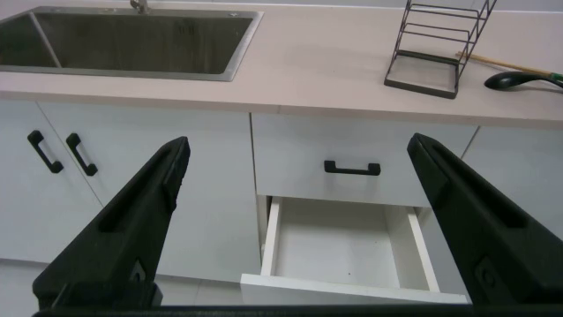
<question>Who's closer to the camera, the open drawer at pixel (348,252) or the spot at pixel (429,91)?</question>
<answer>spot at pixel (429,91)</answer>
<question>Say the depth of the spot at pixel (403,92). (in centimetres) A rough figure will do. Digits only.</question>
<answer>49</answer>
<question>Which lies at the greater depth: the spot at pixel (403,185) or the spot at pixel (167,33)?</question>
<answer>spot at pixel (167,33)</answer>
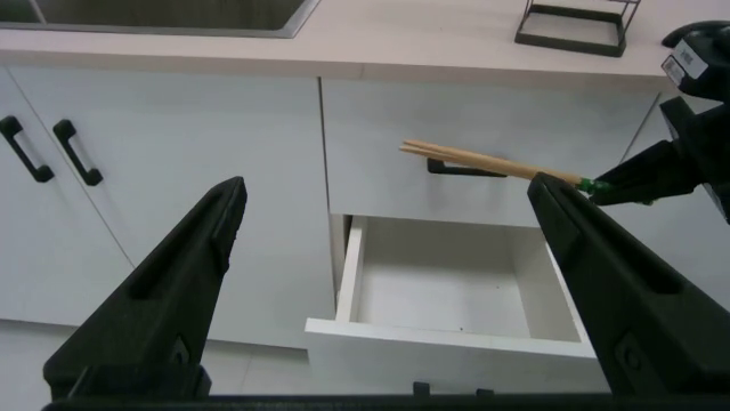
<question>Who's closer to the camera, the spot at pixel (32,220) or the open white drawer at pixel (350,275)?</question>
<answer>open white drawer at pixel (350,275)</answer>
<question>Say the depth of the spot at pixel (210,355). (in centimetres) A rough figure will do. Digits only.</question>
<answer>91</answer>
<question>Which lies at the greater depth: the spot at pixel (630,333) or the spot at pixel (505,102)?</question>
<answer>spot at pixel (505,102)</answer>
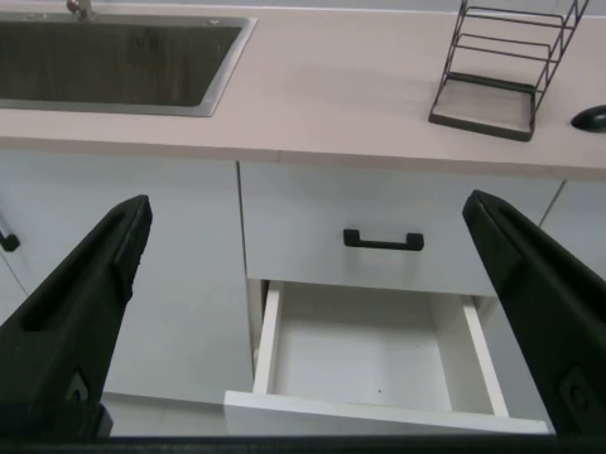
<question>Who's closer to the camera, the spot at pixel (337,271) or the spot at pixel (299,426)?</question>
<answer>spot at pixel (299,426)</answer>
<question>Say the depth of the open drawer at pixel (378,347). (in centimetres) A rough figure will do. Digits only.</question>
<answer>74</answer>
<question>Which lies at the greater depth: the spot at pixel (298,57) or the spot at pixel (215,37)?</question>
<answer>spot at pixel (215,37)</answer>
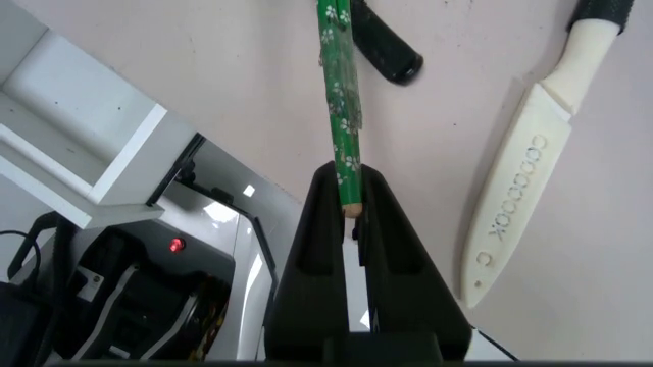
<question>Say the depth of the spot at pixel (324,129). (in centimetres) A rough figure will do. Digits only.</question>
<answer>25</answer>
